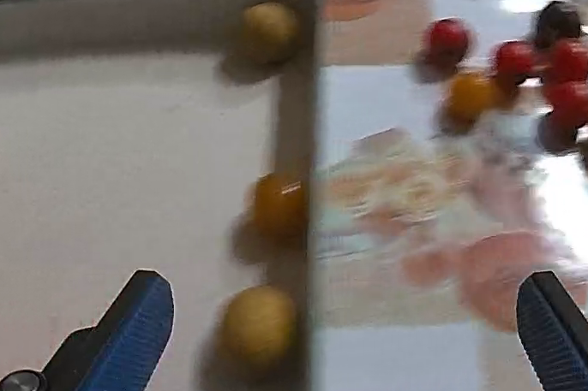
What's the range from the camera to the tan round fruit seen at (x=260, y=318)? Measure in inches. 5.7
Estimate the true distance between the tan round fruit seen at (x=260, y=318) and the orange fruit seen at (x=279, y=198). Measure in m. 0.046
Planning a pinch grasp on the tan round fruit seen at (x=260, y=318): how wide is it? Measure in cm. 2.3
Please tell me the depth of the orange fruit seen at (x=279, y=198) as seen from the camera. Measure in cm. 17.7
